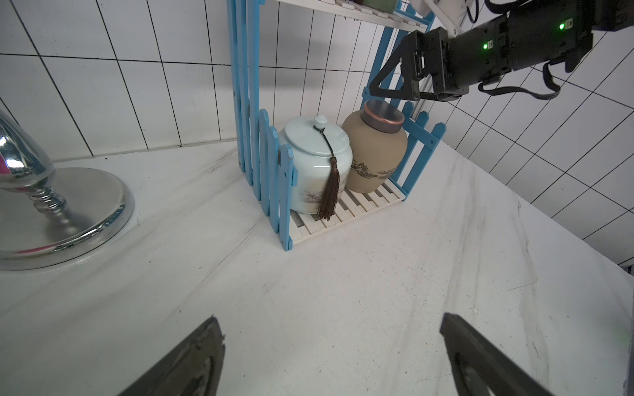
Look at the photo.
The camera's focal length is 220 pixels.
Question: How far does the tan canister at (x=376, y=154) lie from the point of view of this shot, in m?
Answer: 0.358 m.

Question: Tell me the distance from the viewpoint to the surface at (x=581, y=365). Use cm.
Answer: 32.4 cm.

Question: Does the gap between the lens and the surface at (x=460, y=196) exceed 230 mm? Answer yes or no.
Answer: Yes.

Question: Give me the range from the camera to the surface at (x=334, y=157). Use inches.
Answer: 11.8 in.

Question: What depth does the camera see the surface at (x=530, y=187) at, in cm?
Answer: 67.0 cm.

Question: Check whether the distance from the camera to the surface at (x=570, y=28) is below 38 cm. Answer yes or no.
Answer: Yes.

